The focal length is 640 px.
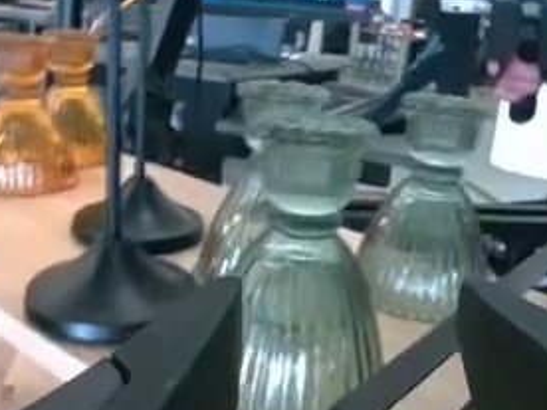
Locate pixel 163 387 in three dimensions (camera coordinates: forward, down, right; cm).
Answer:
(6.8, 1.9, -1.2)

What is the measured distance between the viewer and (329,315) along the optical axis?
21.9cm

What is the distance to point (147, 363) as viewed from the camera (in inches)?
2.91

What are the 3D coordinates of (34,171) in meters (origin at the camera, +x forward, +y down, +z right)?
(0.462, -0.024, -0.170)

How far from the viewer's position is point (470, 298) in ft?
0.326

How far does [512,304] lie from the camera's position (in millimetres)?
92

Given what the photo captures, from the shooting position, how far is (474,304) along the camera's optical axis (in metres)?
0.097

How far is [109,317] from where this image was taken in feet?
0.915

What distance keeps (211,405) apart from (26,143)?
421 millimetres

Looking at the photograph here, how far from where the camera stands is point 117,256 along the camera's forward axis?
0.296 metres

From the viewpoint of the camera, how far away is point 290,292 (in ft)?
0.715

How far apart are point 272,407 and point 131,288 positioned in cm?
10.3

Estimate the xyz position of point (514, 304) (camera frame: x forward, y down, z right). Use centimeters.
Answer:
(9.2, 1.4, 3.5)

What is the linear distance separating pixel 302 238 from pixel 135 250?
0.357ft

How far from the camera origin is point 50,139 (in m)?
0.473
